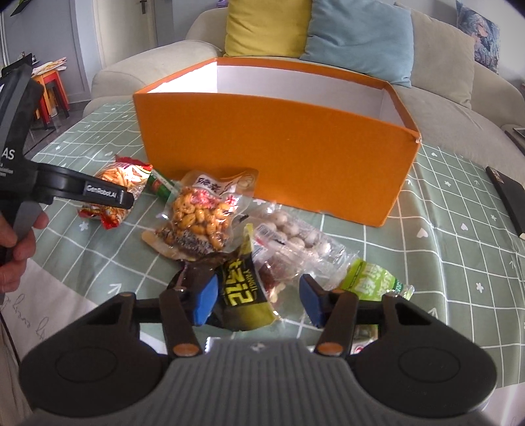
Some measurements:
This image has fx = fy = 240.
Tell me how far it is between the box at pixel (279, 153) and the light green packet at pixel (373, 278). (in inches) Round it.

~5 in.

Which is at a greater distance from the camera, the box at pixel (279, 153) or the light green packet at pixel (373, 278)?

The box.

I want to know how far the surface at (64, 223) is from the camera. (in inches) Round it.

~9 in.

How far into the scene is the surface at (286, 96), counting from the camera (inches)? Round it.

~15 in.

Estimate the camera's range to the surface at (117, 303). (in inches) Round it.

~3 in.

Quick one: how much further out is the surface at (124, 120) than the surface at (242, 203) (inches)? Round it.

~9 in.

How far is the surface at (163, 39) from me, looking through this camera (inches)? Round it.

~80 in.

